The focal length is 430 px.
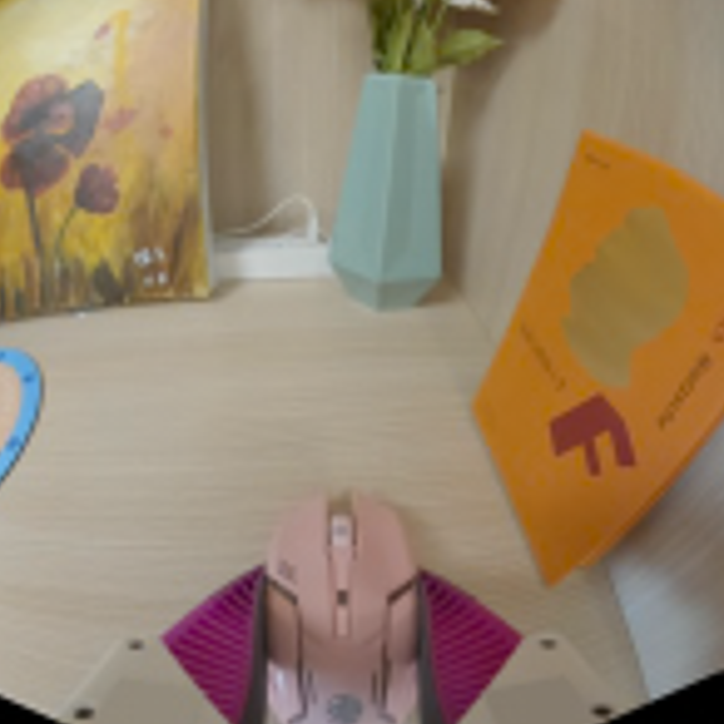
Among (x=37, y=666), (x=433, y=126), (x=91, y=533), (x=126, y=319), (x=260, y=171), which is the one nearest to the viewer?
(x=37, y=666)

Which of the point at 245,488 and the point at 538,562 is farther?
the point at 245,488

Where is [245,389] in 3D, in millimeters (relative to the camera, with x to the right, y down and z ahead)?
(-79, 18, 287)

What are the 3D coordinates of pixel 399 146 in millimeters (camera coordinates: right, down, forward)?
(28, -155, 283)

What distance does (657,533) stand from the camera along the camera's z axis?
16.0cm

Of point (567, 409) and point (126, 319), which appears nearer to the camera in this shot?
point (567, 409)

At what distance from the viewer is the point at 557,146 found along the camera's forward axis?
234 mm

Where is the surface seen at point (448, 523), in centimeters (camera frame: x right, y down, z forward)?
(4.7, 8.5, 21.7)

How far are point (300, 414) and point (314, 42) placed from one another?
354 millimetres

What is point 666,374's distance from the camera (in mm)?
130

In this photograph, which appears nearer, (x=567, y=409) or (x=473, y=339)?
(x=567, y=409)

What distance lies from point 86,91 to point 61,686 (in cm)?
42.1

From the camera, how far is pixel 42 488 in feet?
0.669

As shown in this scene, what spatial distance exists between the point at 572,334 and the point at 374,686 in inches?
6.59

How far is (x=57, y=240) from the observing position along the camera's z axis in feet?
1.021

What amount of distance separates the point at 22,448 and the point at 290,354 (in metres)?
0.210

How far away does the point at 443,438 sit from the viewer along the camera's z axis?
0.873 ft

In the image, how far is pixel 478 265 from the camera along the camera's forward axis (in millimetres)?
373

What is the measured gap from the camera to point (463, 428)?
0.273 metres

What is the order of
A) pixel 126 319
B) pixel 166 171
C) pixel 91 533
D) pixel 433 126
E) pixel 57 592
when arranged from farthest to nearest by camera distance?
1. pixel 126 319
2. pixel 166 171
3. pixel 433 126
4. pixel 91 533
5. pixel 57 592

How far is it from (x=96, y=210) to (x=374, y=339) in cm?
26.6

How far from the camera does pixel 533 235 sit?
281mm

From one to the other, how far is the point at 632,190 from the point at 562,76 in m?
0.132
